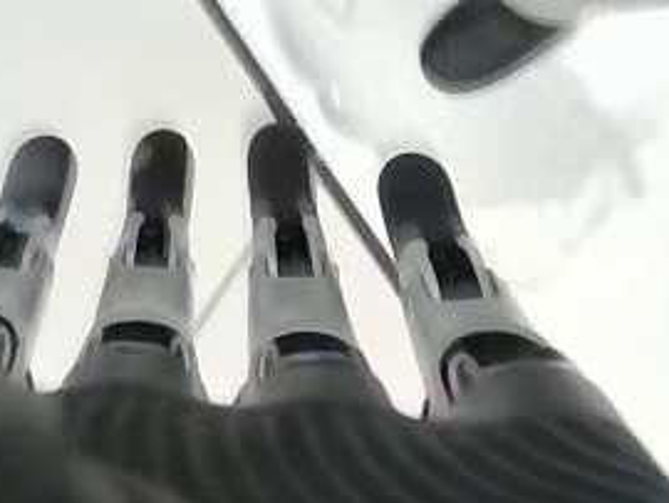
Q: How far away does point (395,75) sit from the point where this was shot?
A: 60.5cm.
Q: Tell me if point (645,263) is nearer to the camera than 200cm.
A: Yes.
Q: Which one is closer up, point (80,75) or point (647,301)?
A: Point (80,75).
Q: In this picture, how far from the camera is point (558,308)?
A: 65.9cm.
Q: What depth does the camera see point (595,142) at?
A: 60.5cm.
